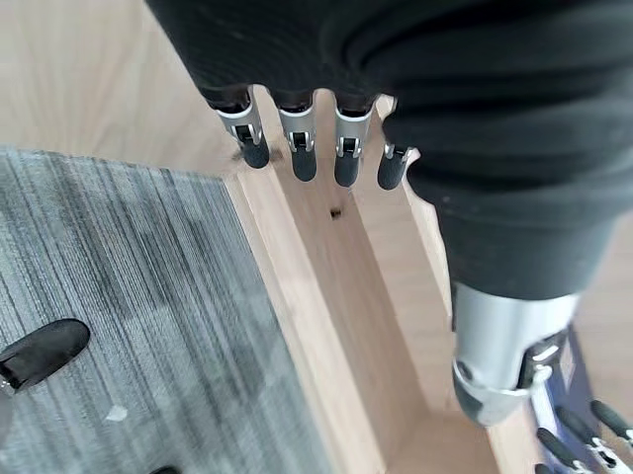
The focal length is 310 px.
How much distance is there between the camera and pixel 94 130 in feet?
1.48

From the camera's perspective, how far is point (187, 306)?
0.60 metres

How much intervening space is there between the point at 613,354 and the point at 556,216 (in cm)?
77.1

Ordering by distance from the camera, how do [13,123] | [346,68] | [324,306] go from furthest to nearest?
[324,306], [13,123], [346,68]

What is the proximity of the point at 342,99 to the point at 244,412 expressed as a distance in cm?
66.3

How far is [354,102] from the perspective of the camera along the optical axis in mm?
124

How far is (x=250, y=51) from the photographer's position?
0.234 ft

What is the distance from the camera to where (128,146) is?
1.658 ft

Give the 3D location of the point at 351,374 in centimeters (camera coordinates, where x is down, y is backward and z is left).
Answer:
(29.4, -75.3, -6.8)

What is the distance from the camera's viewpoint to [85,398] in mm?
476

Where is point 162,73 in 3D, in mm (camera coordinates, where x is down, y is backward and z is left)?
(-211, -361, 188)

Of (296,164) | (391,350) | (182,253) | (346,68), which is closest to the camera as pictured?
(346,68)

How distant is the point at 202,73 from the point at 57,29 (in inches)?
13.09

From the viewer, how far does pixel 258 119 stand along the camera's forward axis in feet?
0.46

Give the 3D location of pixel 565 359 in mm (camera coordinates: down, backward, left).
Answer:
(190, -556, -434)

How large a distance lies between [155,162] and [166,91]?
21.2 centimetres

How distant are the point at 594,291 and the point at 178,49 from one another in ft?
2.51

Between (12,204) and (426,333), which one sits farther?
(426,333)

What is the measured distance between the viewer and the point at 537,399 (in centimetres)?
49.2

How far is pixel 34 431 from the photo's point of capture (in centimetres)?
43.1

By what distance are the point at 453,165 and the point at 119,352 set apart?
608 mm

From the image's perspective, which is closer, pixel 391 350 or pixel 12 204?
pixel 12 204

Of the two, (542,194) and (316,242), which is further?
(316,242)
